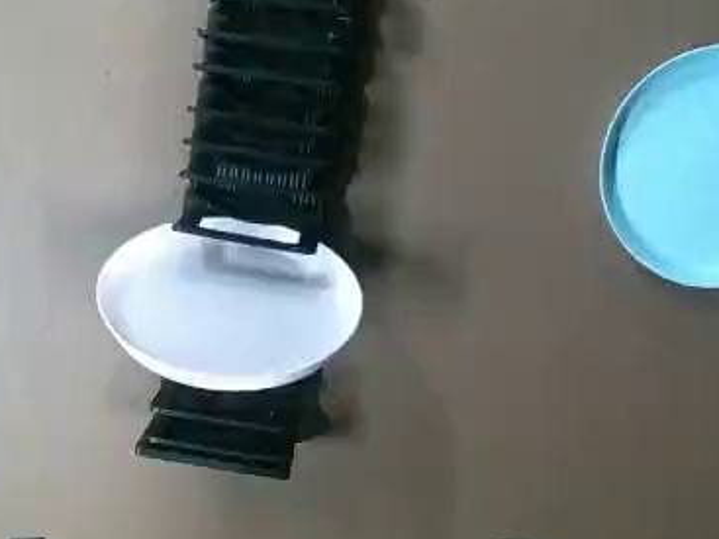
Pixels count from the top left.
Along the optical axis, what's the offset from the point at <261, 371> to the point at <355, 412> (mm)?

163

Along the optical axis, what's the offset from the point at <204, 57> to the point at <716, 473> (mm)?

86

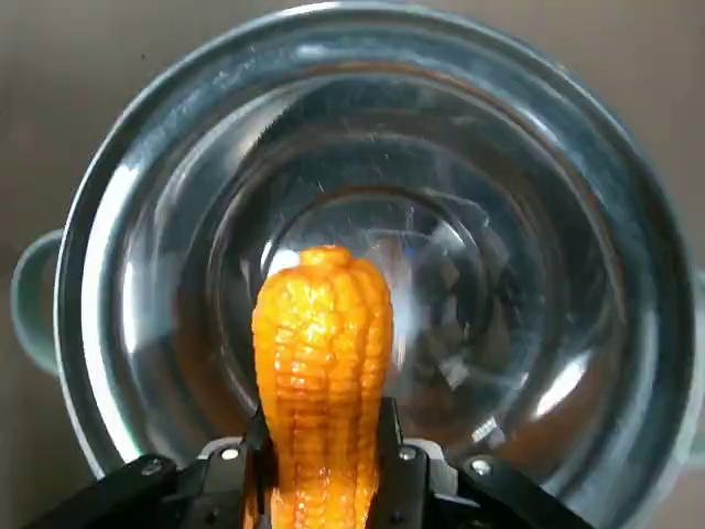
Along the optical axis, what's the offset from the point at <299, 332> to the point at <452, 309> (mm)?

137

Along the optical axis, what's the offset from the point at <215, 443> to the point at <617, 486> (mm)?

57

